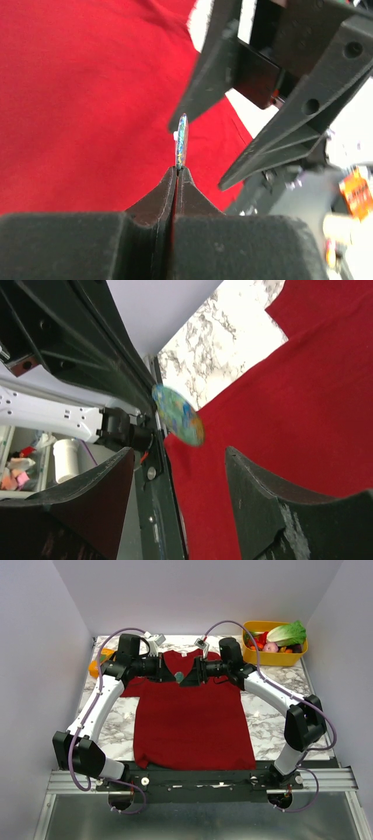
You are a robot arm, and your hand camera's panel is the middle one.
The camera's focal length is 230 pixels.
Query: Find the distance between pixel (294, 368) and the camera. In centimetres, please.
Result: about 35.3 centimetres
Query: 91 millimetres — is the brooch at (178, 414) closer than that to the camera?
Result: no
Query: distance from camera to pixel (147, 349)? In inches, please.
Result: about 27.7 inches
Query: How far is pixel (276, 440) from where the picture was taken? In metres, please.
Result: about 0.346 metres
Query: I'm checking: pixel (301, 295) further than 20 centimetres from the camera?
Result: yes
